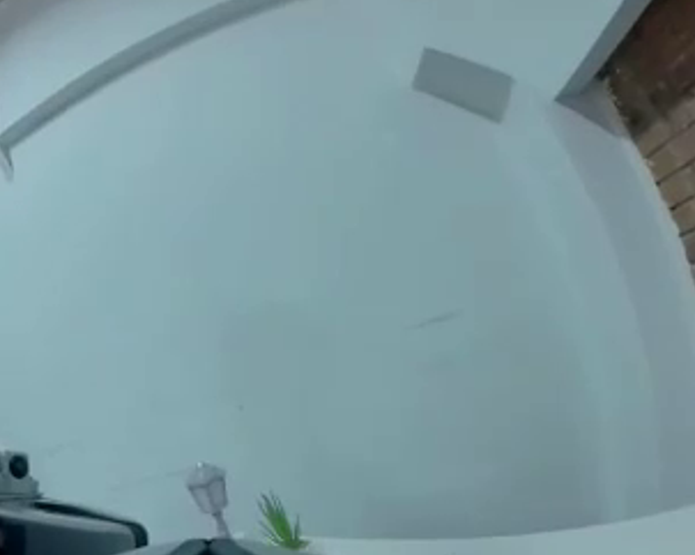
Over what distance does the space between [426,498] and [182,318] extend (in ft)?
2.23

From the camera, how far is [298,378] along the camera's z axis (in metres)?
0.72

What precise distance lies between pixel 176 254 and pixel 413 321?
1.841 ft

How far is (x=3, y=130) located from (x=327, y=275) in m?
1.17

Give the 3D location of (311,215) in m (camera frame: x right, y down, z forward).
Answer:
(-0.077, -0.142, 0.813)

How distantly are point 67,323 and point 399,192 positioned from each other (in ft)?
2.92

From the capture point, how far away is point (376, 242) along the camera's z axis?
806 mm

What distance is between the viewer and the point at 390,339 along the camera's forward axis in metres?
0.76

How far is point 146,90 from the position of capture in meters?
0.88

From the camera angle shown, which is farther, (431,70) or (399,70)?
(399,70)

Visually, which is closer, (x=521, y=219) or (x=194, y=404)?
(x=194, y=404)

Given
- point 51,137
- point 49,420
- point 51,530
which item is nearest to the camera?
point 51,530

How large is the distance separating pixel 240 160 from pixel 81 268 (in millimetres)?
505

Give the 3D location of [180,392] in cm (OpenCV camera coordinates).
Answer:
(-36.8, 25.7, 69.3)

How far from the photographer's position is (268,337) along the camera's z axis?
740 millimetres

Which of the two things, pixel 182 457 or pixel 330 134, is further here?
pixel 330 134

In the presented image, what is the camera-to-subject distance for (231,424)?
0.69m

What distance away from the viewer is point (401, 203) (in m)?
0.83

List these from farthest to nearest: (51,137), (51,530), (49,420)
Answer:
1. (51,137)
2. (49,420)
3. (51,530)

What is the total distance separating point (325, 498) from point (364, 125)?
86.3cm

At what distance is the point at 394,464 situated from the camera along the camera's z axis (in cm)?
69.6

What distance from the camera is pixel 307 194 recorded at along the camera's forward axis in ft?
2.70

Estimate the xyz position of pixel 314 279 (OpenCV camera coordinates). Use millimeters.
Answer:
(-71, 4, 777)
